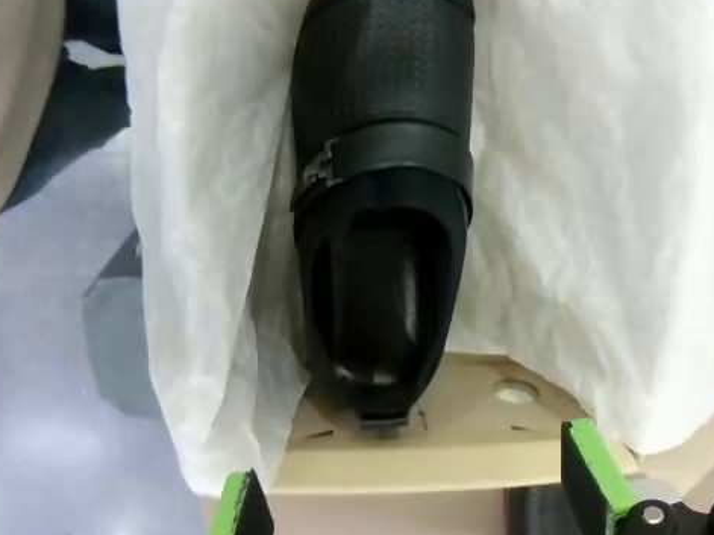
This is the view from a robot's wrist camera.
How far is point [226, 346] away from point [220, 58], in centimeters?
Roughly 11.6 cm in a straight line.
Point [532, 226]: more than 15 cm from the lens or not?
Yes
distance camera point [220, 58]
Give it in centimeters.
Somewhere near 20.3 cm.
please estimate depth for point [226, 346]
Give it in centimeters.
About 21.9 cm.
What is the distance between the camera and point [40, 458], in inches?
Somewhere near 55.2 in.
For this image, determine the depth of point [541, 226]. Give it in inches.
Maybe 10.6 in.
